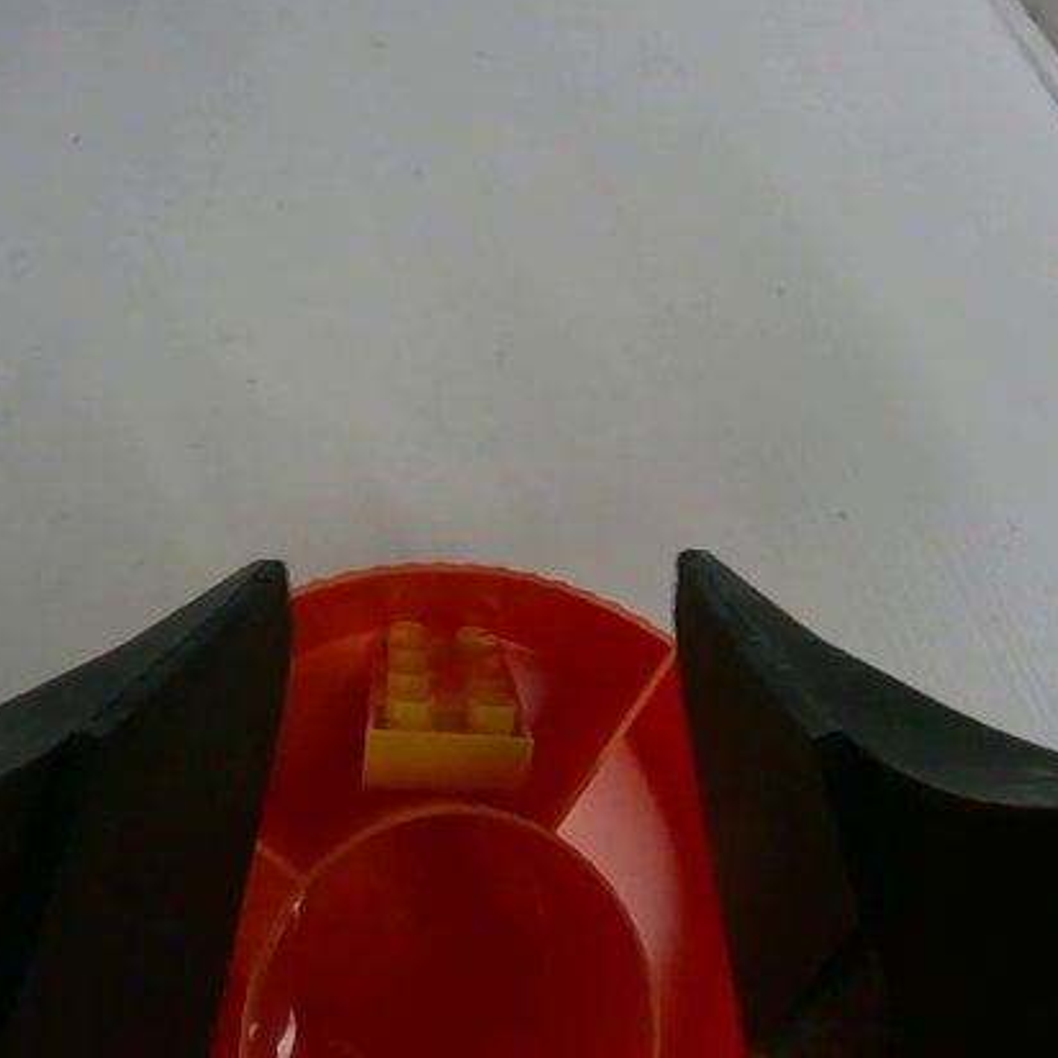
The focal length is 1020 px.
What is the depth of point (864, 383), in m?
0.33
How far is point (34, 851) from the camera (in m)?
0.07
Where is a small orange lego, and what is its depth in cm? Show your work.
Location: (448, 730)
Edge pixels: (372, 703), (523, 712)
Apparent span = sqrt((523 - 372)^2 + (712 - 703)^2) = 151 px
True span: about 2.5 cm
Depth = focal length * true span / apparent span = 1020 * 2.5 / 151 = 16.9 cm
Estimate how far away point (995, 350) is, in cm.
33.9
